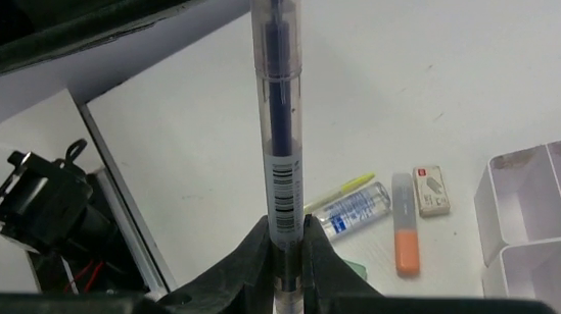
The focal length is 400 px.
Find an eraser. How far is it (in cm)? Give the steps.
Location: (433, 202)
Edges: (428, 166), (435, 215)
Size in pixels = sqrt((435 - 428)^2 + (215 - 166)^2) = 49 px
Physical size ≈ 5.6 cm
Depth = focal length * physical size / size in pixels = 400 * 5.6 / 49 = 45.7 cm
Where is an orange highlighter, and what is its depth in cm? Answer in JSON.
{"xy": [406, 241], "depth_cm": 41.6}
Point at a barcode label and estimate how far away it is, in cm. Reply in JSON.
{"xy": [283, 174], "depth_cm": 10.6}
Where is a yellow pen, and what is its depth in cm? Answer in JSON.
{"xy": [356, 182], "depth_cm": 47.5}
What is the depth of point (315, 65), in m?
0.591
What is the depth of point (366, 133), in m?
0.516
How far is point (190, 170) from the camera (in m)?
0.525
